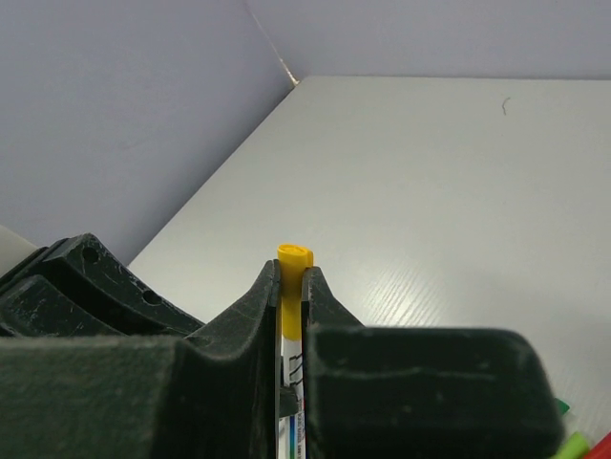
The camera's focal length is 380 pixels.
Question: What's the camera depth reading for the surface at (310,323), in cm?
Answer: roughly 8.6 cm

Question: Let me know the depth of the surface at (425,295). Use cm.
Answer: roughly 39.9 cm

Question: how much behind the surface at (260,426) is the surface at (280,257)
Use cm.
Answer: roughly 6.1 cm

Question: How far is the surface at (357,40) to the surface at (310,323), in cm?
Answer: roughly 69.6 cm

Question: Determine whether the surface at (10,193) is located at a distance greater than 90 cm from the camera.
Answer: nope

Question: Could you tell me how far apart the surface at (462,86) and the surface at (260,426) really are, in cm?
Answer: roughly 61.3 cm

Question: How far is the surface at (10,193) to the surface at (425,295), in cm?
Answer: roughly 66.9 cm

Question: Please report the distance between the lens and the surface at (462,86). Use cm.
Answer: roughly 58.1 cm

